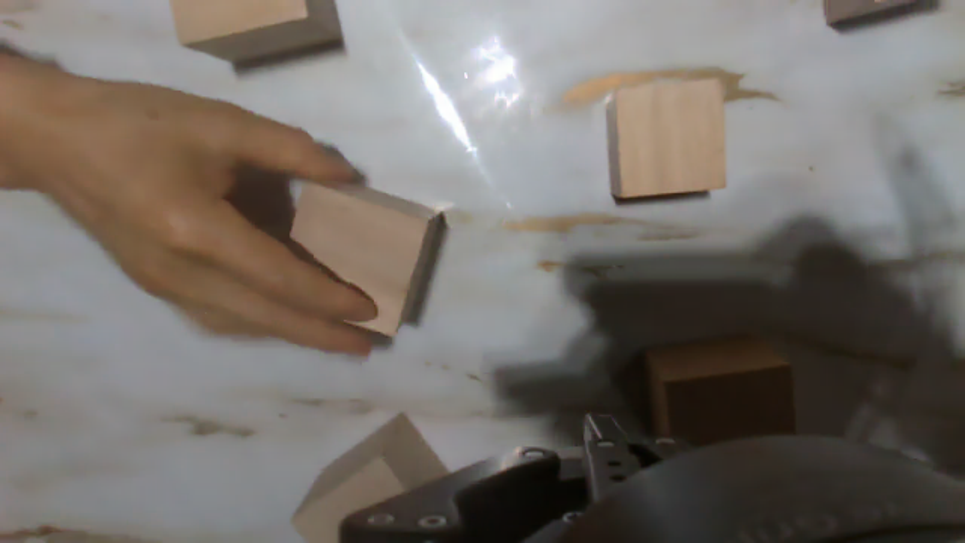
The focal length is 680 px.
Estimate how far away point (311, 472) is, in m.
0.399
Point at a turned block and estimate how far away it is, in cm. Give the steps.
Pixel: (243, 30)
Opposite edges: (177, 30), (340, 30)
Size in pixels = 340 - 177 = 163 px
Physical size: about 7.7 cm
Depth = focal length * physical size / size in pixels = 680 * 7.7 / 163 = 32.1 cm
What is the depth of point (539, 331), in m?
0.380
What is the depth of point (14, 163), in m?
0.255
